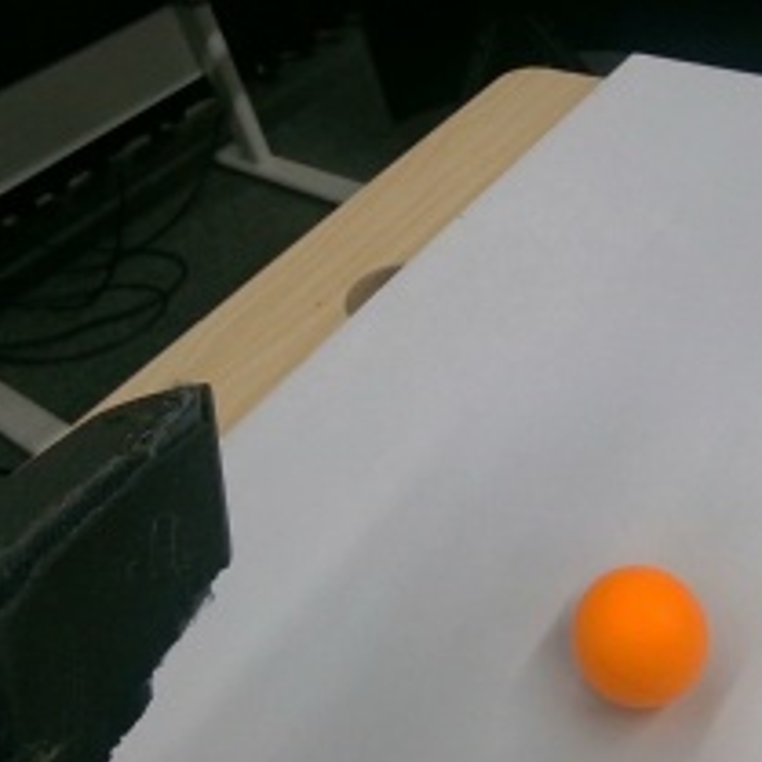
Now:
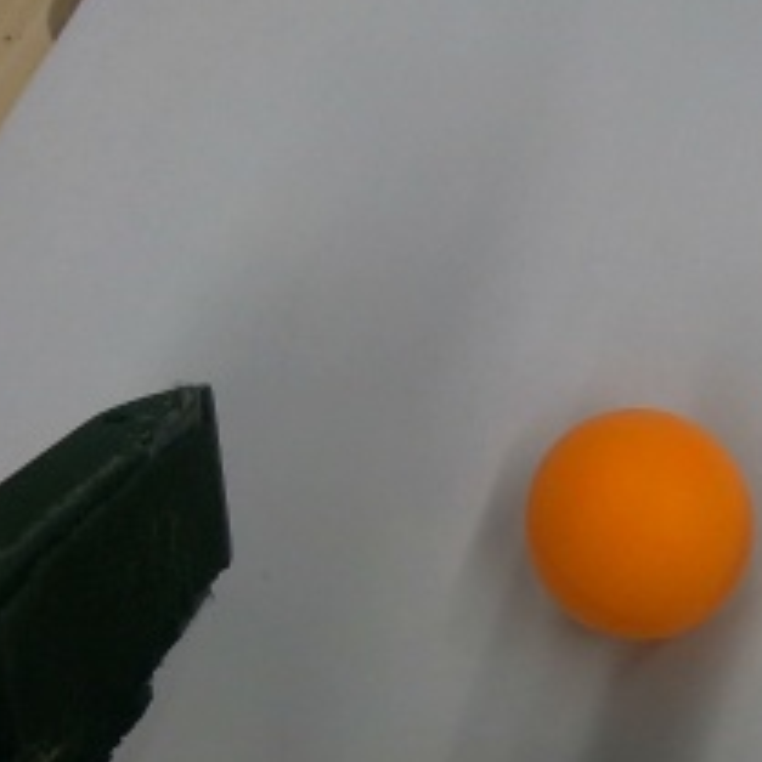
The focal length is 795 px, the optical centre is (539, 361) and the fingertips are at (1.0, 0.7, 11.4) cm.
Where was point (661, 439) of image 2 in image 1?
[660, 582]
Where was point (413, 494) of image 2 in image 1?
[505, 612]
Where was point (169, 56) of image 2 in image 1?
[418, 333]
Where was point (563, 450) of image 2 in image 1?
[602, 577]
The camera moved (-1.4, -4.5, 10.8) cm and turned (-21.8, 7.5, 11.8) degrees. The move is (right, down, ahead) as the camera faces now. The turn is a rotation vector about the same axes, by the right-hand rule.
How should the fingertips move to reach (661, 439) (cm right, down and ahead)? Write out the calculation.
Same point in image 1: (660, 582)
Lens distortion: small
With the camera's turn undone = (660, 582) rotated by (21.8, -7.5, -11.8) degrees = (563, 257)
Disparity in y = 257 - 439 = -182 px
Pixels from centre = 257 - 361 = -104 px
Depth = (focal length * move down - pixels from centre * move ahead) / disparity = (795 * (-4.5) - (-104) * 10.8) / (-182) = (-3577.5 - (-1123.2)) / (-182) = -2454.3 / (-182) = 13.5 cm
Right of the camera = (x - centre x) * depth / focal length = (661 - 539) * 13.5 / 795 = 2.1 cm
Down from the camera = (y - centre y) * depth / focal length = (439 - 361) * 13.5 / 795 = 1.3 cm
From the fingertips = (right, down, depth) - fingertips = (2.1, 1.3, 13.5) - (1.0, 0.7, 11.4) = (1.1, 0.6, 2.1) cm
If I closed now, would that point be between the fingertips? no
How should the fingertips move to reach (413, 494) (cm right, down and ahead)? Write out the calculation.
Same point in image 1: (505, 612)
Lens distortion: small
With the camera's turn undone = (505, 612) rotated by (21.8, -7.5, -11.8) degrees = (423, 316)
Disparity in y = 316 - 494 = -178 px
Pixels from centre = 316 - 361 = -45 px
Depth = (focal length * move down - pixels from centre * move ahead) / disparity = (795 * (-4.5) - (-45) * 10.8) / (-178) = (-3577.5 - (-486)) / (-178) = -3091.5 / (-178) = 17.4 cm
Right of the camera = (x - centre x) * depth / focal length = (413 - 539) * 17.4 / 795 = -2.8 cm
Down from the camera = (y - centre y) * depth / focal length = (494 - 361) * 17.4 / 795 = 2.9 cm
From the fingertips = (right, down, depth) - fingertips = (-2.8, 2.9, 17.4) - (1.0, 0.7, 11.4) = (-3.8, 2.2, 6.0) cm
If I closed now, would that point be between the fingertips? no
